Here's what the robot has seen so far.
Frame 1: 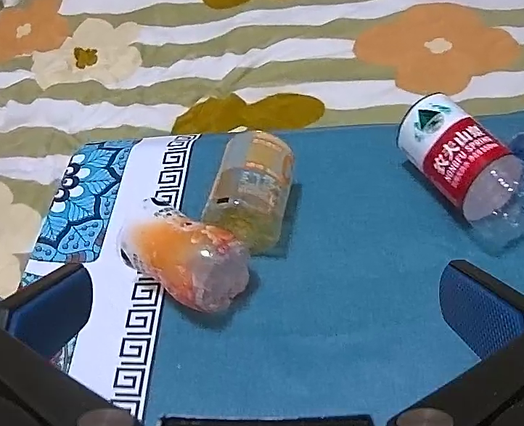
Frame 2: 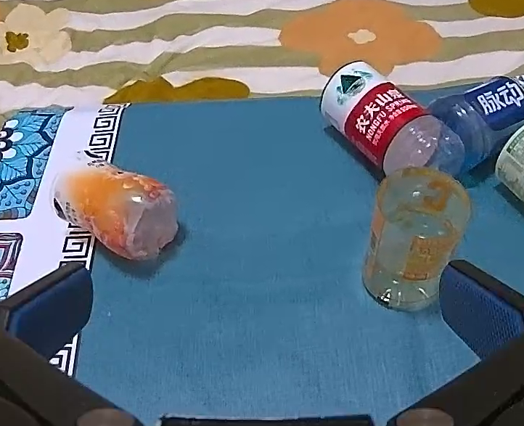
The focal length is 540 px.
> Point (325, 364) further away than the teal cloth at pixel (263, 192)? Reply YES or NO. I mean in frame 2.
NO
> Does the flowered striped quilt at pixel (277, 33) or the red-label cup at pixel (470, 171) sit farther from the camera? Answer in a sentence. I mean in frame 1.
The flowered striped quilt is further away.
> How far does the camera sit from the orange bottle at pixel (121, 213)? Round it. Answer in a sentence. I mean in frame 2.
It's roughly 36 cm from the lens.
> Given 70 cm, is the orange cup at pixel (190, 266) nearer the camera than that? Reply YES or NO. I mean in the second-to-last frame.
YES
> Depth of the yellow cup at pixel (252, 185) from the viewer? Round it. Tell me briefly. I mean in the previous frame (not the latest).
Depth: 39 cm.
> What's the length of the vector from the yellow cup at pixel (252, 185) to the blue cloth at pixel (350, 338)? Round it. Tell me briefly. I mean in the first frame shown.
Roughly 13 cm.
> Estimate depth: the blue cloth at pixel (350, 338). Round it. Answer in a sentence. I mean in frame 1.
I'd estimate 36 cm.
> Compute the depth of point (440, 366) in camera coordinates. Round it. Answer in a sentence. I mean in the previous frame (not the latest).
It's 33 cm away.
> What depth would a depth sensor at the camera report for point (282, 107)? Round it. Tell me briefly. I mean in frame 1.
Maybe 83 cm.
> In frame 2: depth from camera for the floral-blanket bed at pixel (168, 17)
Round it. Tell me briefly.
100 cm.
